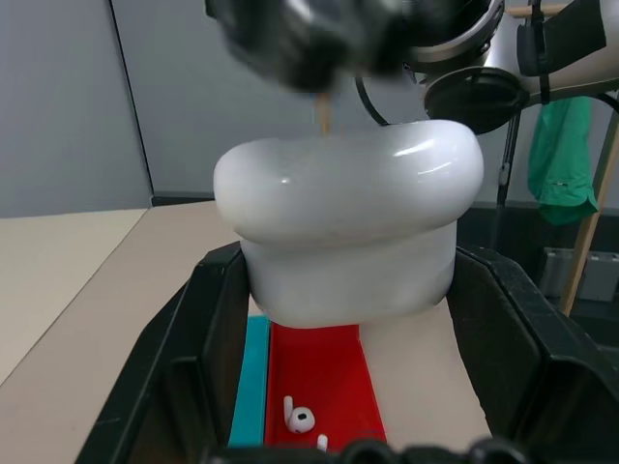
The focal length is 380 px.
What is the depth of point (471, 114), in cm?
27.5
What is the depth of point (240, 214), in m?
0.071
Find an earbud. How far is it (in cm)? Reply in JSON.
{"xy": [300, 420], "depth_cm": 24.3}
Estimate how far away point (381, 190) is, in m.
0.068
